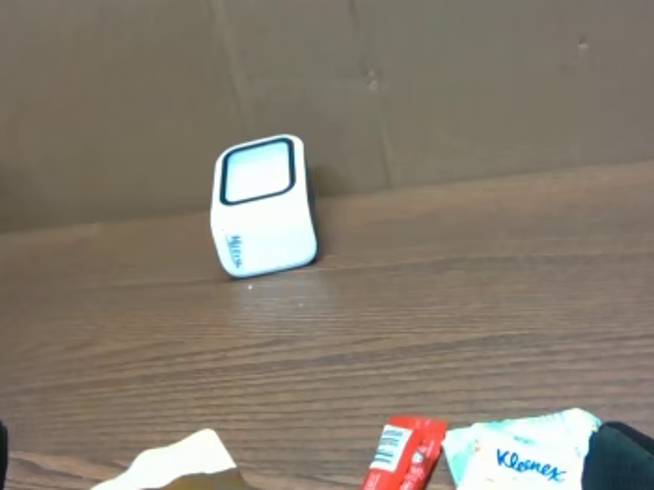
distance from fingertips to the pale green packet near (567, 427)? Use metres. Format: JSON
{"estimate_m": 0.211}
